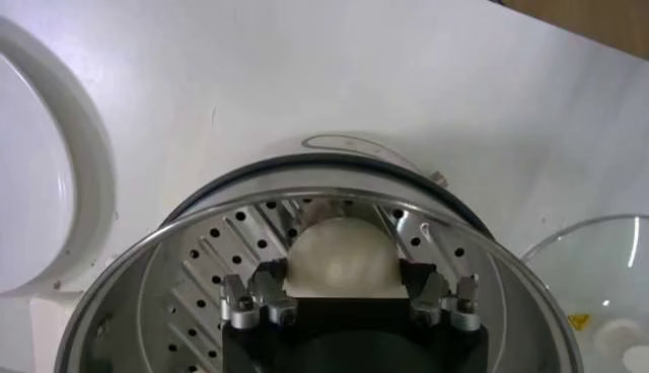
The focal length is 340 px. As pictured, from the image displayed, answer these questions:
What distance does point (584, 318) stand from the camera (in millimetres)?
404

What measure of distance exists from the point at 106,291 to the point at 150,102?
0.218 meters

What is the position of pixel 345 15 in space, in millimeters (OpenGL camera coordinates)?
(16, 169, -323)

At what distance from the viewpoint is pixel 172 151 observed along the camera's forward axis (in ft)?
1.188

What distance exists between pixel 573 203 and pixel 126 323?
460 millimetres

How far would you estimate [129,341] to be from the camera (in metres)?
0.241

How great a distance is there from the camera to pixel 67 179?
346 mm

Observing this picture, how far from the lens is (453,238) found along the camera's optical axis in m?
0.240

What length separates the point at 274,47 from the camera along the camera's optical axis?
331 mm

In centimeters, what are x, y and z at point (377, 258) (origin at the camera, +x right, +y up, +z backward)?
(3.3, -4.6, -22.7)

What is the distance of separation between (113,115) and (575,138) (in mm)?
497

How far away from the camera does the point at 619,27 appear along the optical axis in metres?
0.340

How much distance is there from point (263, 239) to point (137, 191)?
8.82 inches

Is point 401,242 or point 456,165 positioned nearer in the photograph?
point 401,242

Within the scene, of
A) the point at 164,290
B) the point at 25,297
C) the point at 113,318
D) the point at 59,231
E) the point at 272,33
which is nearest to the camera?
the point at 113,318

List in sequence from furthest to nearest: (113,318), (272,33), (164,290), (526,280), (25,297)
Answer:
(25,297) → (272,33) → (164,290) → (113,318) → (526,280)

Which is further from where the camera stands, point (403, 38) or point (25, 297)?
point (25, 297)

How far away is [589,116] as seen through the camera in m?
0.358

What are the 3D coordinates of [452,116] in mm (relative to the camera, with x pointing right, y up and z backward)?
(132, 79, -355)

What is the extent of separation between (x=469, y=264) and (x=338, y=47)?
234 millimetres

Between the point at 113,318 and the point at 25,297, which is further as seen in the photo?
the point at 25,297

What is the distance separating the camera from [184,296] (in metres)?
0.248

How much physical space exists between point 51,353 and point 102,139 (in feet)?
0.751
